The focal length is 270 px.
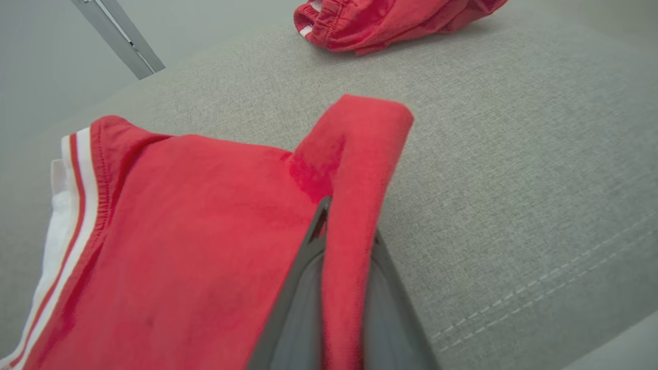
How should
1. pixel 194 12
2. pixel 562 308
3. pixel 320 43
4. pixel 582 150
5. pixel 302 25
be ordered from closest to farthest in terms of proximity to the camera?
pixel 562 308 < pixel 582 150 < pixel 320 43 < pixel 302 25 < pixel 194 12

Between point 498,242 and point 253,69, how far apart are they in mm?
264

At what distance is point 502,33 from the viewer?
21.6cm

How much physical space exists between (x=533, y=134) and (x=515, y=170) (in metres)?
0.030

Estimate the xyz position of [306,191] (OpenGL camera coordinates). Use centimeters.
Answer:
(-1.1, -0.3, -12.8)

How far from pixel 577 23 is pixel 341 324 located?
297 mm

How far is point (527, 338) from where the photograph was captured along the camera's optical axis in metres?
0.104

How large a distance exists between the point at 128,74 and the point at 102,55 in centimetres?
6.1

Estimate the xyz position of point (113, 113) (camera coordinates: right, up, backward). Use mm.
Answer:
(-259, 86, -313)

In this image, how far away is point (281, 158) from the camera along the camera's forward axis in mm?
147

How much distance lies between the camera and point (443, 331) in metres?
0.113

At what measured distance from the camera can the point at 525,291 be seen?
11.2cm

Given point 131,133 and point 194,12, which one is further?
point 194,12

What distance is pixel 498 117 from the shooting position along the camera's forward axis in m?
0.164

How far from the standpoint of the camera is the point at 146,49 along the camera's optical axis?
63.2 cm

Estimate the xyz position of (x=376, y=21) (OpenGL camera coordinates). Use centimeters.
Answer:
(4.1, 14.0, -22.3)

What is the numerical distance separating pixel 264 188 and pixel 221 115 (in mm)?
136

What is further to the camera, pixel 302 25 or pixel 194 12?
pixel 194 12

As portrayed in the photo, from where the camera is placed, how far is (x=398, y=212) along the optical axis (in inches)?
5.69

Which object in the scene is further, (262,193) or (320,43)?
(320,43)

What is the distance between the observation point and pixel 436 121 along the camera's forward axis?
174 millimetres

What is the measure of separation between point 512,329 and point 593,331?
0.100ft

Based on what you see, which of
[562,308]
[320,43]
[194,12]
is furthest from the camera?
[194,12]
